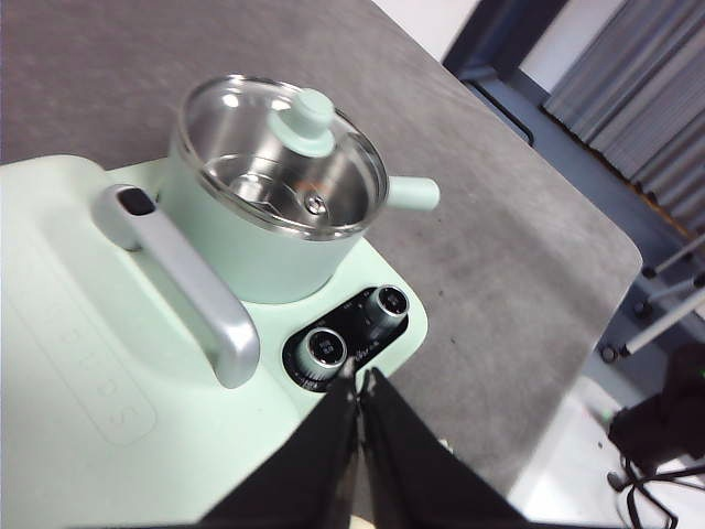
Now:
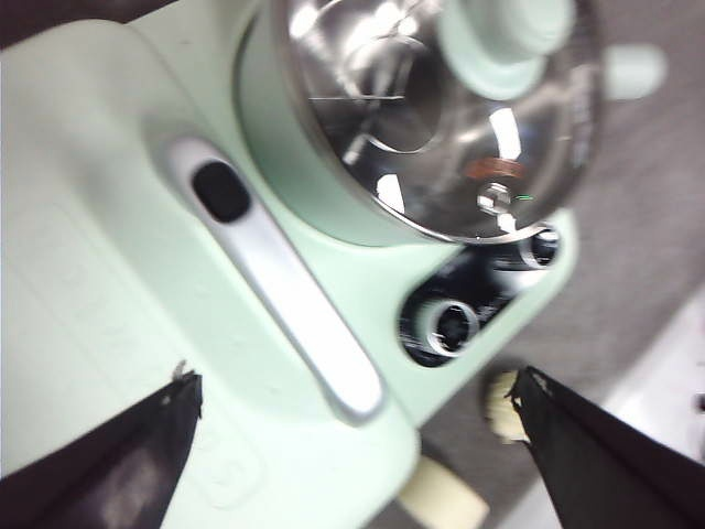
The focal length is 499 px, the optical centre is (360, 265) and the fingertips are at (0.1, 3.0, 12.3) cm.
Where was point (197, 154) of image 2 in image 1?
[123, 186]
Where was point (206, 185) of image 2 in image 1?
[127, 198]
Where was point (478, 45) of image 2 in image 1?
[295, 133]
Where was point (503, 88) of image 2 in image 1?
[315, 150]
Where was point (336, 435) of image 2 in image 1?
[224, 400]
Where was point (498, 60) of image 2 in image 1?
[307, 137]
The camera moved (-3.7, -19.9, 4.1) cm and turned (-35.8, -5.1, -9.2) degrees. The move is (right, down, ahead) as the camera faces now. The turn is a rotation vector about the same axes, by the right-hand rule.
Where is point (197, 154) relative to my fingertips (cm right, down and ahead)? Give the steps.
Same point in image 1: (123, 186)
Lens distortion: small
Corrected for the turn = (123, 186) rotated by (35.8, 5.1, 9.2) degrees = (144, -271)
Disparity in y = -271 - 154 = -425 px
Pixels from centre = -271 - 265 = -536 px
Depth = (focal length * move down - pixels from centre * move ahead) / disparity = (499 * (-19.9) - (-536) * 4.1) / (-425) = (-9930.1 - (-2197.6)) / (-425) = -7732.5 / (-425) = 18.2 cm
Right of the camera = (x - centre x) * depth / focal length = (197 - 360) * 18.2 / 499 = -5.9 cm
Down from the camera = (y - centre y) * depth / focal length = (154 - 265) * 18.2 / 499 = -4.0 cm
Offset = (right, down, depth) - fingertips = (-5.9, -4.0, 18.2) - (0.1, 3.0, 12.3) = (-6.0, -7.0, 5.9) cm
Is that point where the fingertips would close? no
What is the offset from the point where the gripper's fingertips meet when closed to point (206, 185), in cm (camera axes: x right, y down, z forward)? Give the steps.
Same point in image 1: (127, 198)
Lens distortion: small
Corrected for the turn = (127, 198) rotated by (35.8, 5.1, 9.2) degrees = (151, -247)
Disparity in y = -247 - 185 = -432 px
Pixels from centre = -247 - 265 = -512 px
Depth = (focal length * move down - pixels from centre * move ahead) / disparity = (499 * (-19.9) - (-512) * 4.1) / (-432) = (-9930.1 - (-2099.2)) / (-432) = -7830.9 / (-432) = 18.1 cm
Right of the camera = (x - centre x) * depth / focal length = (206 - 360) * 18.1 / 499 = -5.6 cm
Down from the camera = (y - centre y) * depth / focal length = (185 - 265) * 18.1 / 499 = -2.9 cm
Offset = (right, down, depth) - fingertips = (-5.6, -2.9, 18.1) - (0.1, 3.0, 12.3) = (-5.7, -5.9, 5.8) cm
Is that point where the fingertips would close? no
